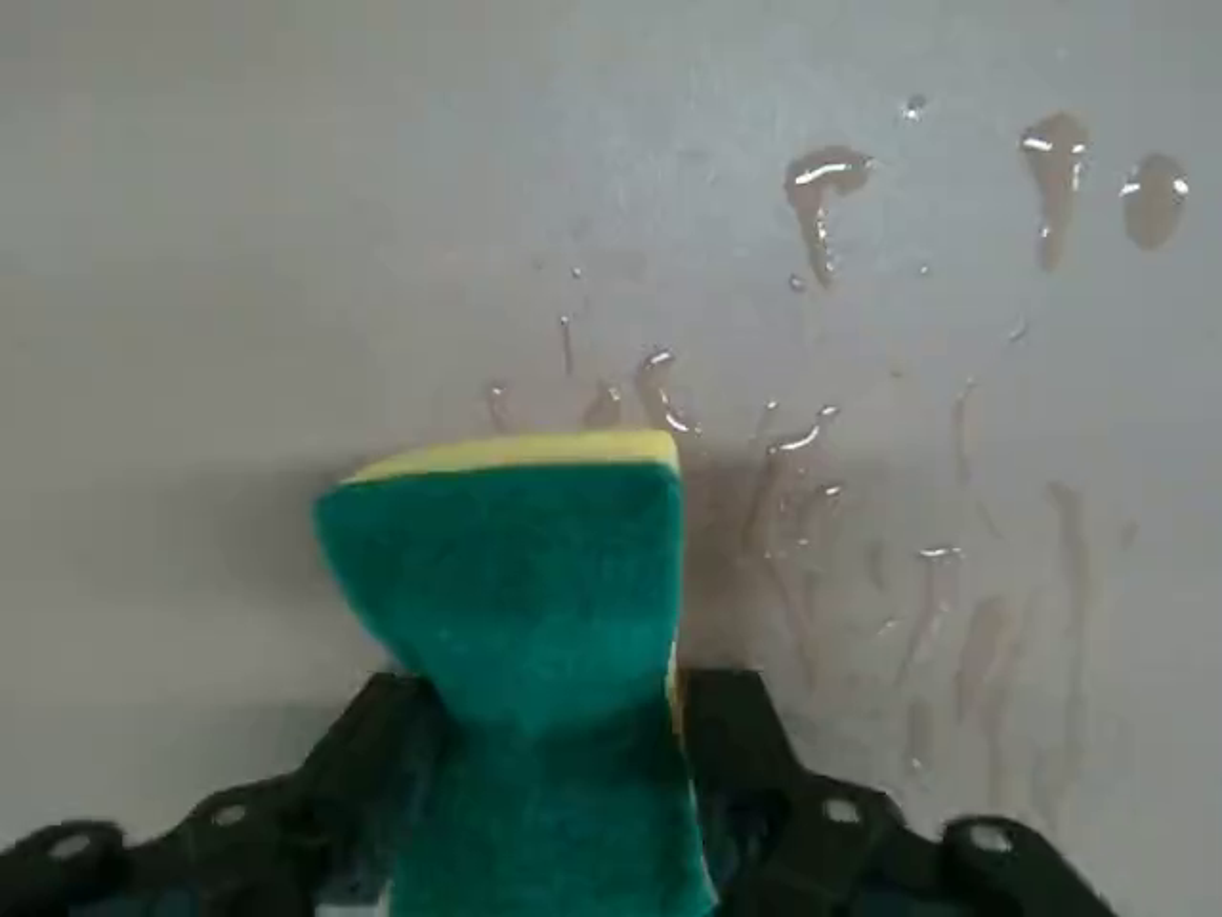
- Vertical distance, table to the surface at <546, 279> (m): 0.000
